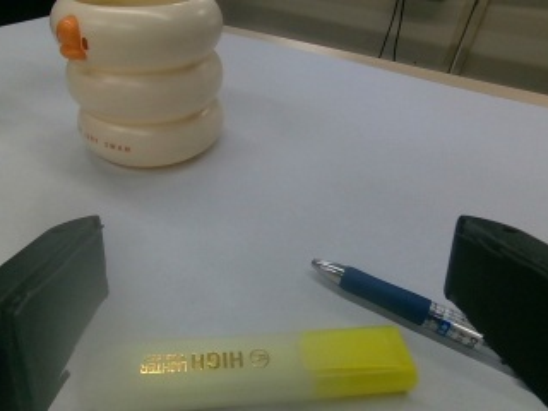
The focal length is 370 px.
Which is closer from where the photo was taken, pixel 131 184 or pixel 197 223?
pixel 197 223

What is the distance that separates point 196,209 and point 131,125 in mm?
65

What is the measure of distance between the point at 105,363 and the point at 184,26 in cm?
16.9

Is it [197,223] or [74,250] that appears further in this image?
[197,223]

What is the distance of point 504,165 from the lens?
0.280m

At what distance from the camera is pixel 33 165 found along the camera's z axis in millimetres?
239

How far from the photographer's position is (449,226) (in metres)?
0.222

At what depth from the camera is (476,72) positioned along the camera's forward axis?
4.531ft

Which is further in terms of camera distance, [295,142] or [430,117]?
[430,117]

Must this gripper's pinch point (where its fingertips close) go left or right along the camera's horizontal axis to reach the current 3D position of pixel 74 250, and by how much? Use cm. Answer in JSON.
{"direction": "left", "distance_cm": 3.9}

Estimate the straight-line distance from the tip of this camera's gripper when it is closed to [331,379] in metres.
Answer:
0.063

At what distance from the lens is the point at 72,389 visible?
0.436ft

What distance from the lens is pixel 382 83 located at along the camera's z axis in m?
0.388

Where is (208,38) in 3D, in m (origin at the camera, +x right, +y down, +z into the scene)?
(-0.038, -0.096, 0.211)

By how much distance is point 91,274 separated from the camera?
7.9 cm

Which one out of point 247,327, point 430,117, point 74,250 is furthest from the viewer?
point 430,117

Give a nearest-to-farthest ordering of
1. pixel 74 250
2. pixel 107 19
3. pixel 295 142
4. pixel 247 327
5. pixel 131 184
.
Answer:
pixel 74 250, pixel 247 327, pixel 107 19, pixel 131 184, pixel 295 142

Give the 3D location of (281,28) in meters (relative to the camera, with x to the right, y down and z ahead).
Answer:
(0.029, -0.746, 1.570)

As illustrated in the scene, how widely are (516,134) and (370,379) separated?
272 millimetres

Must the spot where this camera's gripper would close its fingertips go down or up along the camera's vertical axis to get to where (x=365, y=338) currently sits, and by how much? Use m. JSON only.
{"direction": "down", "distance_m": 0.045}

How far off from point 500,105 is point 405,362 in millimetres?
316

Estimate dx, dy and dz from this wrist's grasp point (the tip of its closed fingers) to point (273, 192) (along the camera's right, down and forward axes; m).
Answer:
(0.000, -0.014, 0.122)

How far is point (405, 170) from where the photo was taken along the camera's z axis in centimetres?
26.5

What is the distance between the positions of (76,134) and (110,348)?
0.625 feet

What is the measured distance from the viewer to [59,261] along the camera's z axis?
2.65 inches

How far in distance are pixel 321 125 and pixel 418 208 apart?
0.111 metres

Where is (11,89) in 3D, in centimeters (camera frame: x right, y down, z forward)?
(-24.6, -10.8, 32.6)
